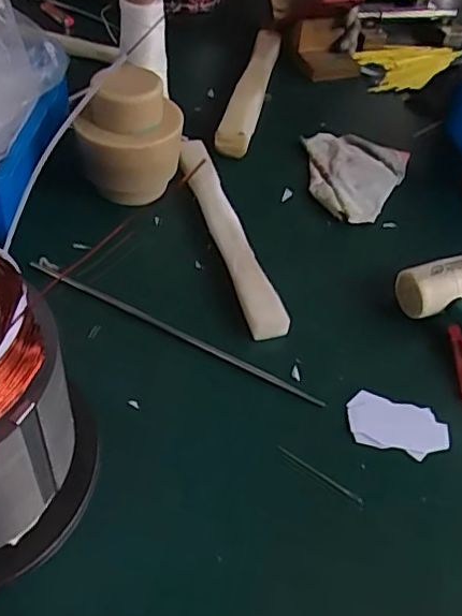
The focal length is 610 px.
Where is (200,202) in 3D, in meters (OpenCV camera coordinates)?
(-0.034, -0.116, 0.662)

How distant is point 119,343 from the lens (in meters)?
0.53

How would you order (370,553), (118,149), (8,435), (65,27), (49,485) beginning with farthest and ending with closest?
(65,27)
(118,149)
(370,553)
(49,485)
(8,435)

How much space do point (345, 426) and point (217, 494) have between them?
0.387ft

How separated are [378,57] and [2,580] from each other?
89.7 centimetres

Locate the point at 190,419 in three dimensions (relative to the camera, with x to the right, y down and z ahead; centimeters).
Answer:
(-3.2, 8.9, 48.7)

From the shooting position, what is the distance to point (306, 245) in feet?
2.22

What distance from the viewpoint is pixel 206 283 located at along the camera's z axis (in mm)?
597

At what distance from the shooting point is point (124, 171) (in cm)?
62.1

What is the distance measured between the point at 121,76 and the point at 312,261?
0.912 feet

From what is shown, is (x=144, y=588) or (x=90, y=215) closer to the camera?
(x=144, y=588)

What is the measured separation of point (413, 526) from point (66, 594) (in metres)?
0.24

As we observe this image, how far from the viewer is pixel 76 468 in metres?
0.45

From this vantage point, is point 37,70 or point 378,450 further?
point 37,70

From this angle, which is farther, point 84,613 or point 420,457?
point 420,457

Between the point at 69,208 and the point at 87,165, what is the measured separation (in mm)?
57

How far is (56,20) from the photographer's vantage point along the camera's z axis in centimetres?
100.5

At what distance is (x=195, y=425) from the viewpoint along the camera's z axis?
484 millimetres

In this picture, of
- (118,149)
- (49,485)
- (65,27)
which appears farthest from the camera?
(65,27)

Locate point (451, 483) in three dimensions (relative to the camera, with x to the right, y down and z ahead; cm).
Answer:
(16.7, 13.3, 47.1)

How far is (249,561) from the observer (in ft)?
1.37

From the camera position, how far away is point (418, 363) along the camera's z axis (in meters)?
0.54
